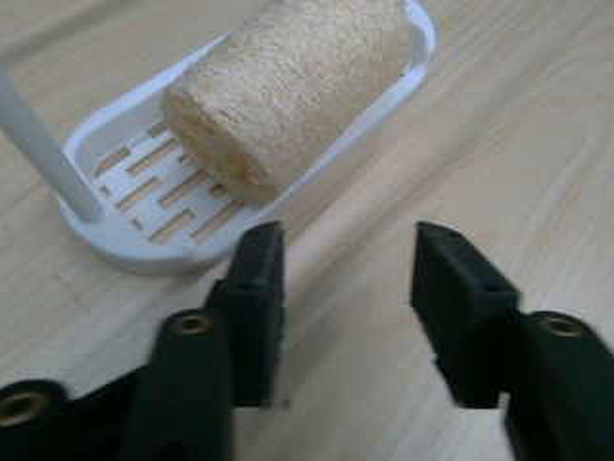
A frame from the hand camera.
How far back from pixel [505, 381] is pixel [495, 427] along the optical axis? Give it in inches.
2.2 inches.

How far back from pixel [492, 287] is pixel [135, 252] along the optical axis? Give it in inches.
2.0 inches.

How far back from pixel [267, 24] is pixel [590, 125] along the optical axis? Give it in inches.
2.4 inches.

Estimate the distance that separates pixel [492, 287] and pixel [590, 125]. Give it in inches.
6.2 inches.

